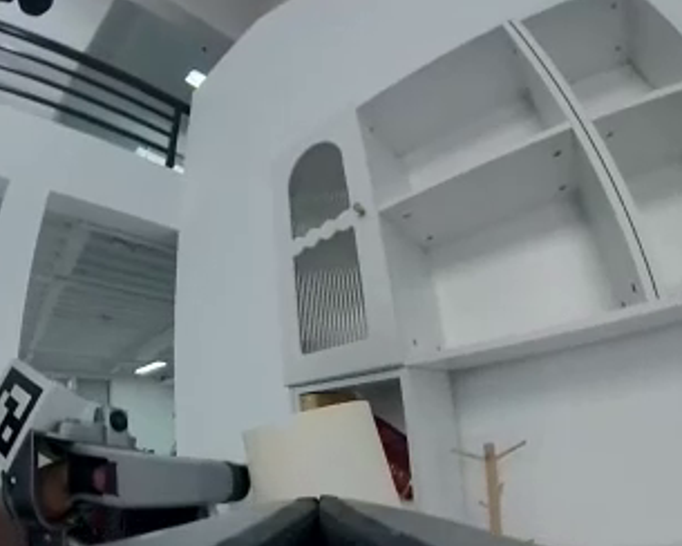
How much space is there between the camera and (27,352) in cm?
357.4

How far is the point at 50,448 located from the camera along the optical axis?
14.6cm

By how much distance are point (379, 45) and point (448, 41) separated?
11.65 inches

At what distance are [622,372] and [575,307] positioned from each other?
159mm

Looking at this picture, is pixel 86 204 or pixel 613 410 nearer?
pixel 613 410

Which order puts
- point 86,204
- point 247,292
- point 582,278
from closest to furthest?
point 582,278 < point 247,292 < point 86,204

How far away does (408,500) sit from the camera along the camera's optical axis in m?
0.519

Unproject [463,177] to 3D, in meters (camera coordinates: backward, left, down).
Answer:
(-0.615, -0.226, -0.179)

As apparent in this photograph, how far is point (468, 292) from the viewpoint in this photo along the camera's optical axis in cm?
77.5

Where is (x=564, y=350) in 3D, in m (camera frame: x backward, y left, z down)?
(-0.602, -0.451, 0.140)

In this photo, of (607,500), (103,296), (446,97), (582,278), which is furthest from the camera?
(103,296)

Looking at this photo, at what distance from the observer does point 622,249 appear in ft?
1.461

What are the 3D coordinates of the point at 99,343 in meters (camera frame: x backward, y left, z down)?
(-3.860, 3.256, 0.848)

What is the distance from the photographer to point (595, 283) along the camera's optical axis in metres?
0.611

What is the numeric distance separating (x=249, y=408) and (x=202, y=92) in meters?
2.276

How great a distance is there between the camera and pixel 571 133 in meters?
0.514

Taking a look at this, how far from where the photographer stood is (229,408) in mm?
1190

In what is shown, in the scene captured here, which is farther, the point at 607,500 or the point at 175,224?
the point at 175,224

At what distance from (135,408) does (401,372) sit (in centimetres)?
637.2

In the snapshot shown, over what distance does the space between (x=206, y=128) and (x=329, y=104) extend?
3.707ft

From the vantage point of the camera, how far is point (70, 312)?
2890mm

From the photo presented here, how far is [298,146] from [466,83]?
44.7cm

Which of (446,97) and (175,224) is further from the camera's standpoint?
(175,224)
